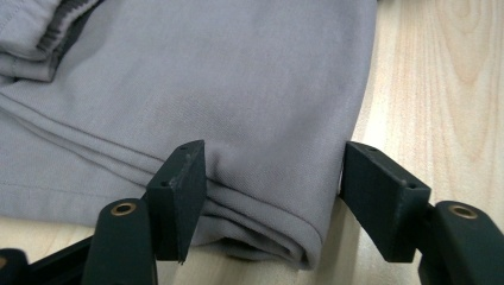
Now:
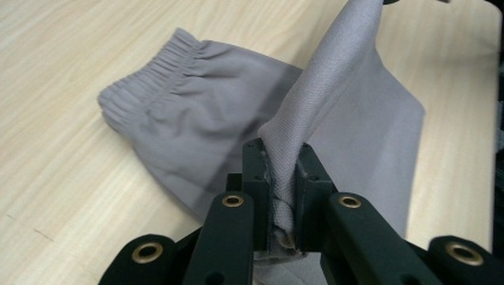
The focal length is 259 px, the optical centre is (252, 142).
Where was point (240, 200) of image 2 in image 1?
on the gripper
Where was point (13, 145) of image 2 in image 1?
out of view
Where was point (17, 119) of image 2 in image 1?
out of view
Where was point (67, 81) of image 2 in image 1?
out of view
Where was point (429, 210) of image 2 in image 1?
[501, 112]
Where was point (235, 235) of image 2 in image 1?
on the gripper
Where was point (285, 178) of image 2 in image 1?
moved
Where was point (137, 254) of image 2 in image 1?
on the gripper
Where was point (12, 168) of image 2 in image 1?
out of view
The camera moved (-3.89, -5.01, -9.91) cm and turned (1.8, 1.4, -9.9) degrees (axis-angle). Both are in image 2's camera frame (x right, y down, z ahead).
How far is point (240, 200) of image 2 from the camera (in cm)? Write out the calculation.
Same point in image 1: it moves with the camera, so can't triangulate
Depth ≈ 7.1 cm
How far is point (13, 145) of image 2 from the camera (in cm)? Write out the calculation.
Same point in image 1: out of view, so can't triangulate
Depth ≈ 22.9 cm
